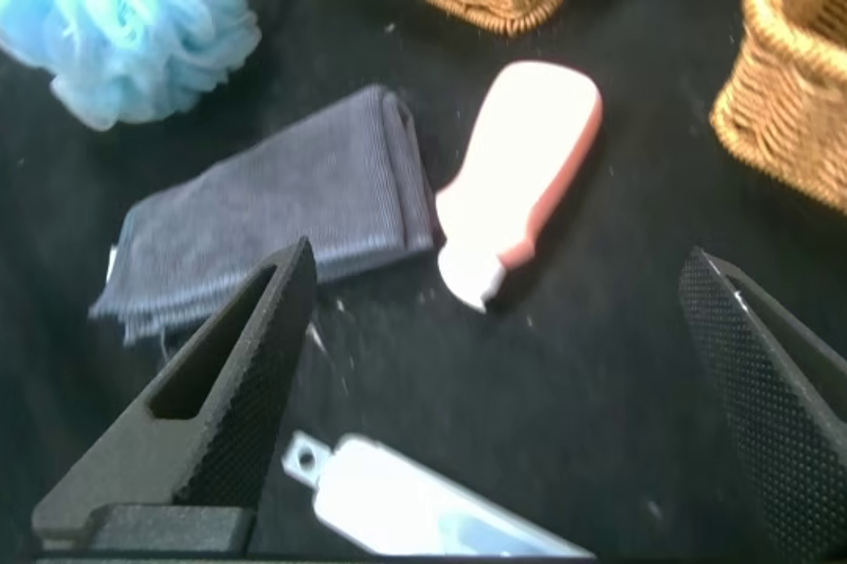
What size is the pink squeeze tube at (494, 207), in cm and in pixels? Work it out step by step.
Physical span ≈ 11.6 cm
Endpoints: (453, 291), (565, 67)
Span in the image = sqrt((565 - 453)^2 + (291 - 67)^2) = 250 px
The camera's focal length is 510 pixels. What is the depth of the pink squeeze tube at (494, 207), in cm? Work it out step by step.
Depth = focal length * physical span / span in the image = 510 * 11.6 / 250 = 23.7 cm
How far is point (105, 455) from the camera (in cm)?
7.2
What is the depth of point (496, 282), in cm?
22.2
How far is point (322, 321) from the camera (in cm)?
25.8
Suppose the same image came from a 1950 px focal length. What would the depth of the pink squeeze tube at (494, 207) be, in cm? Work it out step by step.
Depth = focal length * physical span / span in the image = 1950 * 11.6 / 250 = 90.5 cm
